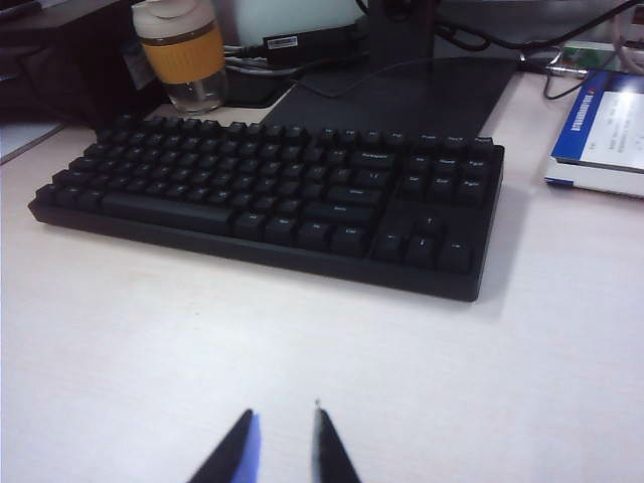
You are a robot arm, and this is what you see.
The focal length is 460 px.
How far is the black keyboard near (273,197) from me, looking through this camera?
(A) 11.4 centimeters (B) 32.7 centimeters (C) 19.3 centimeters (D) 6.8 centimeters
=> (B)
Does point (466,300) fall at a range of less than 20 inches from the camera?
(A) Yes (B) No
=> (A)
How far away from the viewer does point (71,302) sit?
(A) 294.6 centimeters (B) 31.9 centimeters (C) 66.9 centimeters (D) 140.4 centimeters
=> (B)
